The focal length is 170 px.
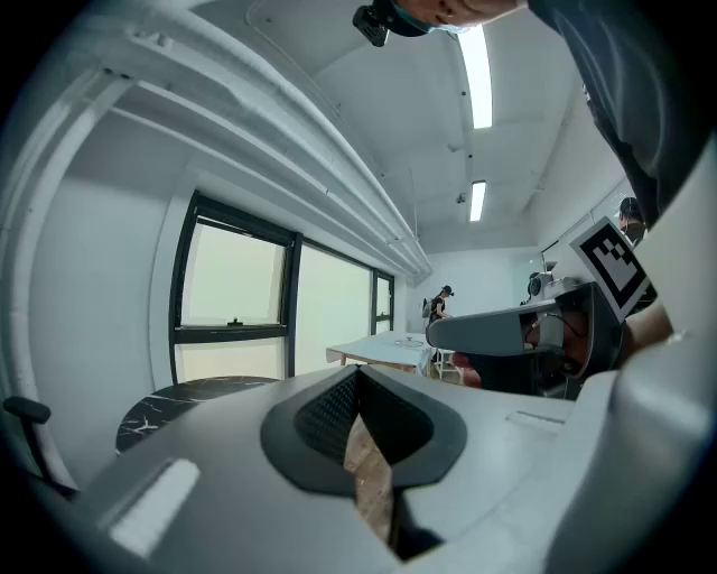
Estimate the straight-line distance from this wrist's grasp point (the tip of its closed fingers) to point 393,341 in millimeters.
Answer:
1865

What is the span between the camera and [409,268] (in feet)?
12.351

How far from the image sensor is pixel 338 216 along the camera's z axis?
5.445ft

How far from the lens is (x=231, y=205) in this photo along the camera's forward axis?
3.261ft

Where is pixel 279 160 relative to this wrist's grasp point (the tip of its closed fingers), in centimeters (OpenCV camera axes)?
(-52.8, -84.6, 80.6)

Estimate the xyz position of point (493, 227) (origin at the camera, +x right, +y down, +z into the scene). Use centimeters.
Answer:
(351.0, -140.3, 359.2)

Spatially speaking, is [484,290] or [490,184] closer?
[490,184]

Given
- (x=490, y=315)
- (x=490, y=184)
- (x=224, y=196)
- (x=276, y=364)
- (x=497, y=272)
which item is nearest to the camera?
(x=490, y=315)

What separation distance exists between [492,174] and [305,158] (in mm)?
3164

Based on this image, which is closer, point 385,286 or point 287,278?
point 287,278

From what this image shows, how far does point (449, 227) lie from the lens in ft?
13.717

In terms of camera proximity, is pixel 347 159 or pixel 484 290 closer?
pixel 347 159

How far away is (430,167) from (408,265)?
199.3 centimetres

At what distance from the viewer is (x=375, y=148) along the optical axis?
199.1 cm

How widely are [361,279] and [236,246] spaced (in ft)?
6.180

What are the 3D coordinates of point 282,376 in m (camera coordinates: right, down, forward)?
(-0.690, 0.873, 1.349)

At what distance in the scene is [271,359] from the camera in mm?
1291

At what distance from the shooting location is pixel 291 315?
1.413m

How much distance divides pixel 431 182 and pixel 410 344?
2.701 metres

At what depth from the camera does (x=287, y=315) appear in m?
1.397

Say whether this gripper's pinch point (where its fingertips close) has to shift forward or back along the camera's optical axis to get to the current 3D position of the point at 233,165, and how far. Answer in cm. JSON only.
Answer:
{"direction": "forward", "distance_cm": 65.1}

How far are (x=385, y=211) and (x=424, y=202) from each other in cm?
228.7

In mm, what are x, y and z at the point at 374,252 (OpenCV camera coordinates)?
(235, -406, 2400)

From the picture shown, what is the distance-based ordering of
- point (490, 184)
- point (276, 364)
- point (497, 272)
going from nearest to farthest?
point (276, 364) → point (490, 184) → point (497, 272)

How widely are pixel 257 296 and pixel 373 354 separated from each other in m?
1.067

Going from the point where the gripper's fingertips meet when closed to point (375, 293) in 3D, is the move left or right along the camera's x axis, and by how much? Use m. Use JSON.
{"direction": "right", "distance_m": 0.300}

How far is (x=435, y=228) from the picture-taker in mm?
4374
